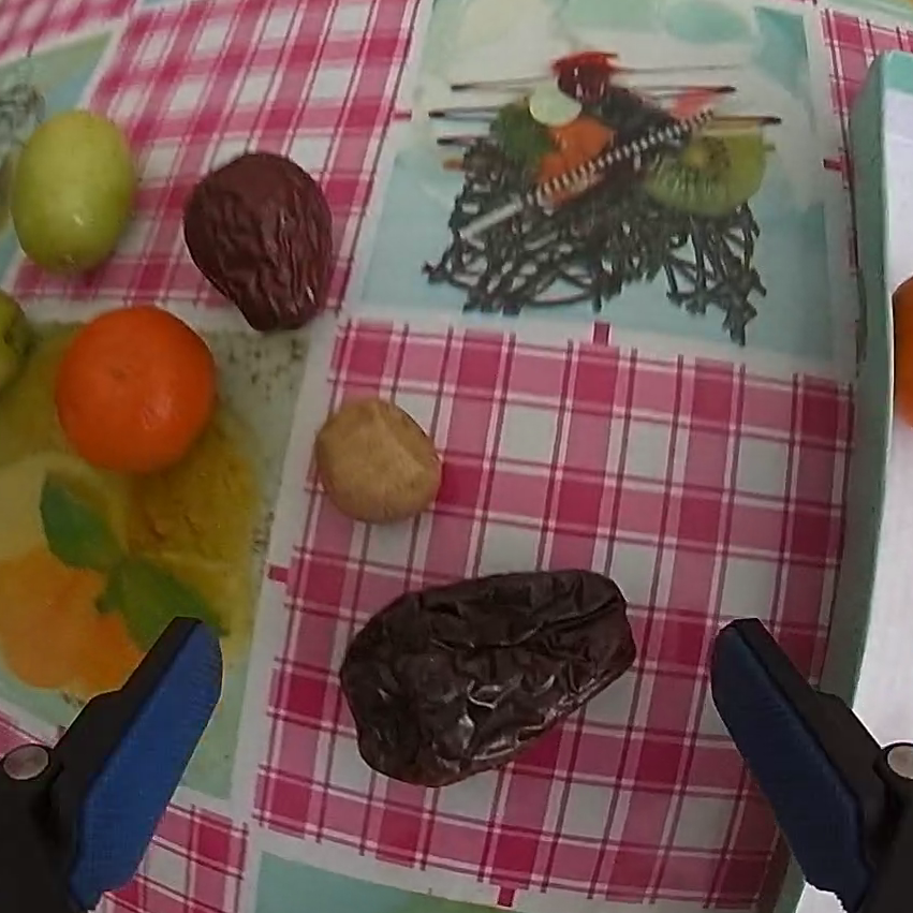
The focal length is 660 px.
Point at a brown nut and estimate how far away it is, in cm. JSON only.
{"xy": [379, 460], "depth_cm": 12.4}
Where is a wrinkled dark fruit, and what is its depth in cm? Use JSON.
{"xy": [258, 239], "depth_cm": 13.3}
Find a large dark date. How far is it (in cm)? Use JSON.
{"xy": [480, 672], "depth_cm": 10.6}
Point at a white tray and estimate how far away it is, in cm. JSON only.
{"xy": [872, 224], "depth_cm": 11.5}
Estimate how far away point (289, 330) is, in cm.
14.9
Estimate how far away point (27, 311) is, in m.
0.17
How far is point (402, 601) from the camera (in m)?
0.12
